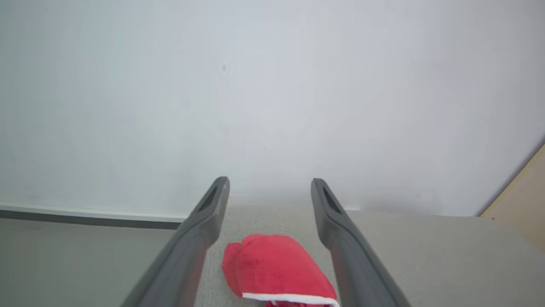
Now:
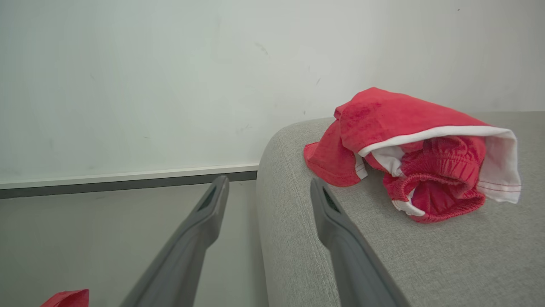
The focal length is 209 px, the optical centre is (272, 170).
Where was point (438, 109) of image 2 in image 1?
[296, 275]
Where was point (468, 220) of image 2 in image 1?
out of view
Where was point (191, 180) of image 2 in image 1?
[139, 222]
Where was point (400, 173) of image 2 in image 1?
[275, 304]
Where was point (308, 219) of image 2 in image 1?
out of view
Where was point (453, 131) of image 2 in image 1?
[294, 300]
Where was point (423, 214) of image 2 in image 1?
out of view
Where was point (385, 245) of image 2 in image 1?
out of view
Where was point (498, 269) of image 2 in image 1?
out of view
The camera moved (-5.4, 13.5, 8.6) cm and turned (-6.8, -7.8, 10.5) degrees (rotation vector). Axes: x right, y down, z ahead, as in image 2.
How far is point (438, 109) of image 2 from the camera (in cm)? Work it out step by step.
In image 1: (296, 275)
Lens distortion: small
Corrected for the turn = (296, 275) rotated by (6.8, 7.8, -10.5) degrees = (340, 240)
Parallax in y = 240 - 109 = 131 px
Pixels from centre = 240 - 170 = 70 px
Depth = (focal length · move down - pixels from centre · move ahead) / parallax = (209 · 13.5 - 70 · 8.6) / 131 = (2821.5 - 602) / 131 = 2219.5 / 131 = 16.9 cm
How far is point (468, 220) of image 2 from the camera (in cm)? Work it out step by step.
In image 1: out of view, so can't triangulate
Depth ≈ 19.1 cm
